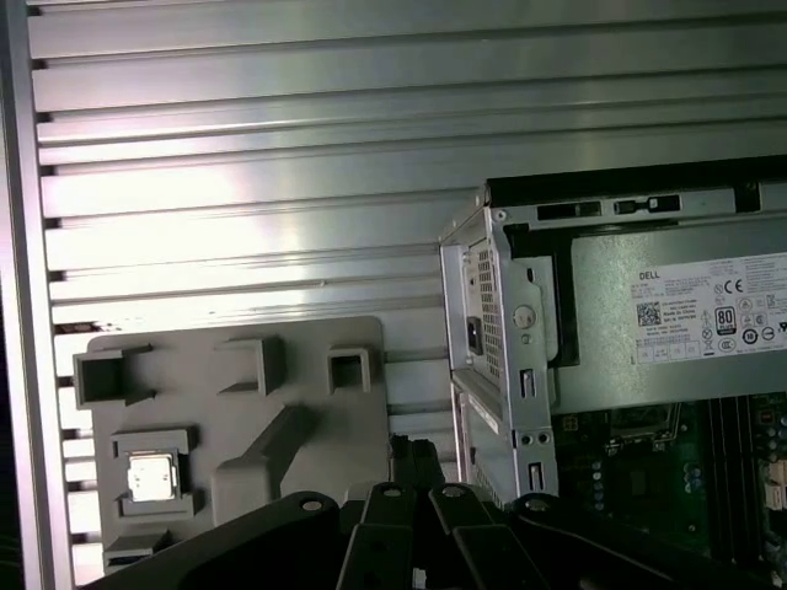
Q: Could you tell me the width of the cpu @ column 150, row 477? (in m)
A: The cpu @ column 150, row 477 is roughly 0.036 m across.
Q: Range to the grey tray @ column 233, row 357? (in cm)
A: The distance from the camera to the grey tray @ column 233, row 357 is 35.9 cm.
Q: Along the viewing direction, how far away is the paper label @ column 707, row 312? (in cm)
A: The camera is separated from the paper label @ column 707, row 312 by 21.1 cm.
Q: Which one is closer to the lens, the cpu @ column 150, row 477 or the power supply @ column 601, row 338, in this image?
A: For the cpu @ column 150, row 477 versus the power supply @ column 601, row 338, closer to the camera is the power supply.
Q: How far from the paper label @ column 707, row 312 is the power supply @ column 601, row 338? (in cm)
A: Straight-line distance, the power supply @ column 601, row 338 to the paper label @ column 707, row 312: 4.9 cm.
